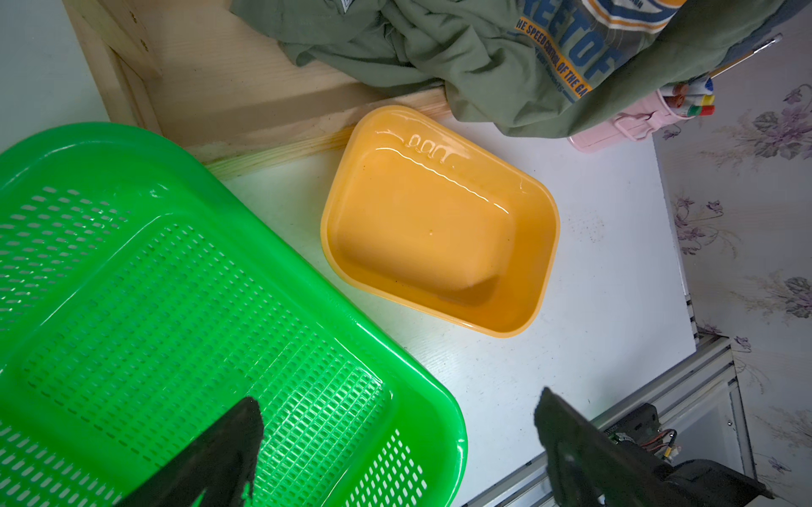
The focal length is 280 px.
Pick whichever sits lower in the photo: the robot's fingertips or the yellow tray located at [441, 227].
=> the robot's fingertips
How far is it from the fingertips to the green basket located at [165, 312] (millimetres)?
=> 271
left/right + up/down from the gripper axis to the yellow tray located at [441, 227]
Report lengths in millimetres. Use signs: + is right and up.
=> [48, -43]
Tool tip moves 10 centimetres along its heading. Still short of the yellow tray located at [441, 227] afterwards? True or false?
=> true
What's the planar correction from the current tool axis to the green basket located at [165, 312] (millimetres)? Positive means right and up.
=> [-215, -76]
